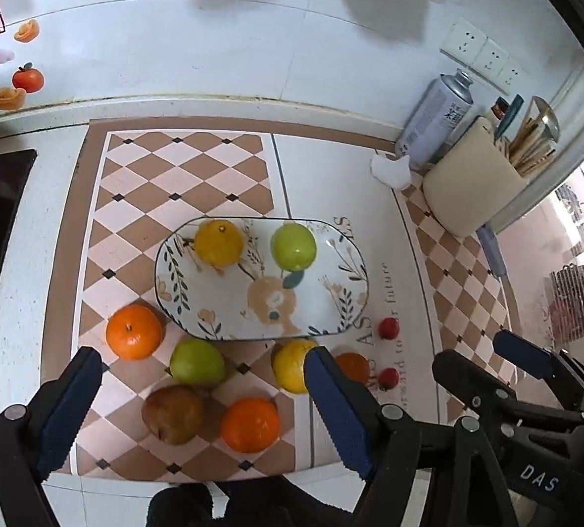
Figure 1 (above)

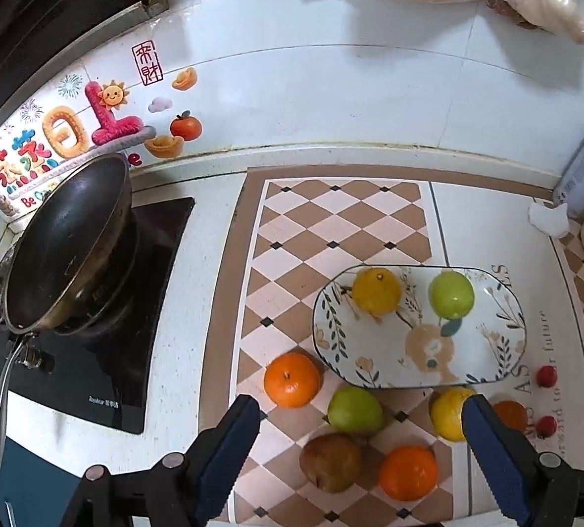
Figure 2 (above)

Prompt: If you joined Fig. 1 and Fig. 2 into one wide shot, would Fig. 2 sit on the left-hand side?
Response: yes

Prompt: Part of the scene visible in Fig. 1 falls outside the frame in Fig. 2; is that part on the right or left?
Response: right

